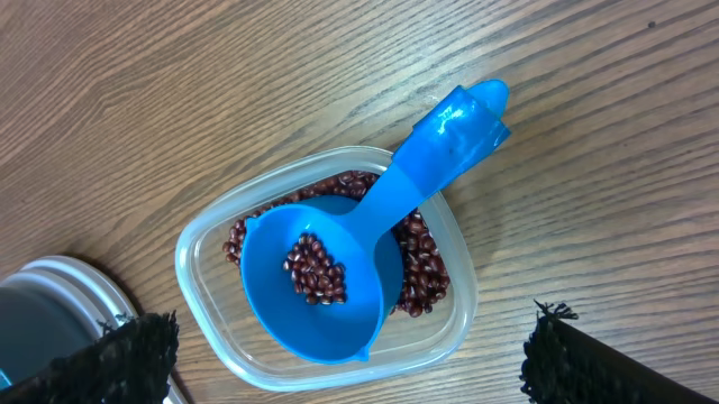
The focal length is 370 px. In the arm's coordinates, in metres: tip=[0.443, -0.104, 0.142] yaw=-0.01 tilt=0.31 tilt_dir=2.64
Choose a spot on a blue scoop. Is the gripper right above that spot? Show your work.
Blue scoop: pixel (328, 332)
Spot straight below the gripper: (412, 212)
Error right in the picture ≈ -0.042 m
Error up in the picture ≈ -0.073 m
Picture right, in the arm's axes = (cos(yaw), sin(yaw)) = (cos(-0.01), sin(-0.01)) = (1.000, -0.010)
Picture up, in the arm's axes = (-sin(yaw), cos(yaw)) = (0.010, 1.000)
Move = error right × picture right + error up × picture up = -0.042 × (1.000, -0.010) + (-0.073) × (0.010, 1.000) = (-0.043, -0.073) m
Target = tip + move = (0.443, -0.104) + (-0.043, -0.073) = (0.400, -0.177) m
Length of the move = √((-0.043)² + (-0.073)²) = 0.085 m
Lined up (within 0.02 m)? 0.085 ≥ 0.02, so no
